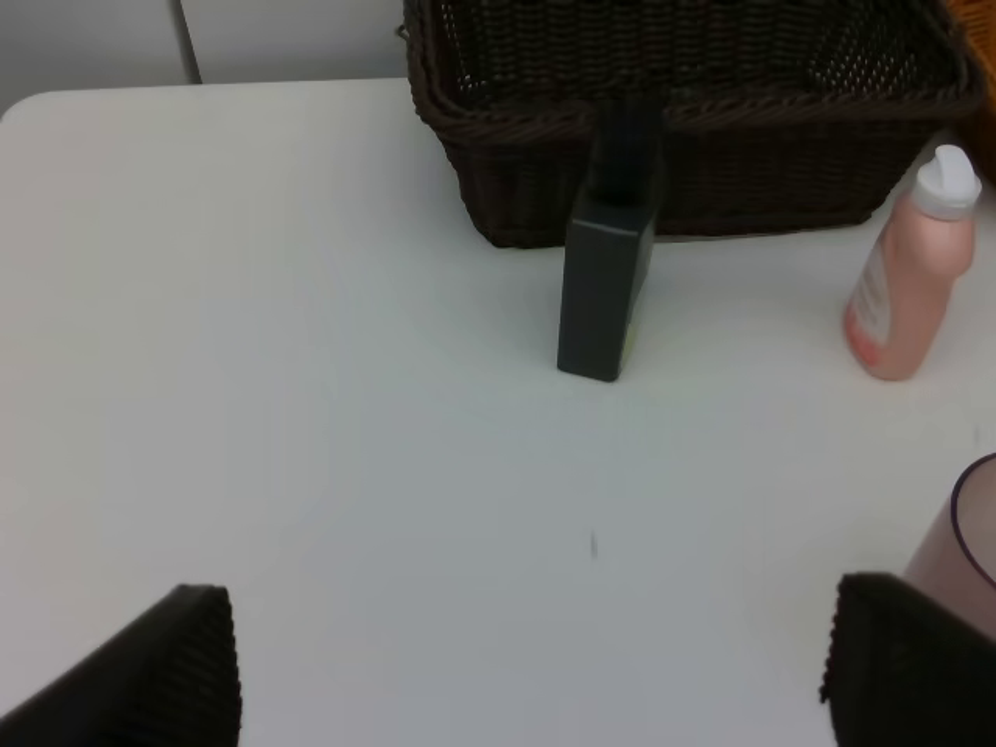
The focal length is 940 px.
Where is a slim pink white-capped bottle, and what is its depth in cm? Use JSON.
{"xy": [925, 248], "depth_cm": 42.5}
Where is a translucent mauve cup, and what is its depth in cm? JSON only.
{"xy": [953, 567], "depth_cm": 32.9}
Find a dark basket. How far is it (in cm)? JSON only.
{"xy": [803, 105], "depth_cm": 47.2}
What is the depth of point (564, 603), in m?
0.406
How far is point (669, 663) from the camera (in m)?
0.389
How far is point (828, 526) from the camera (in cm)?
43.3
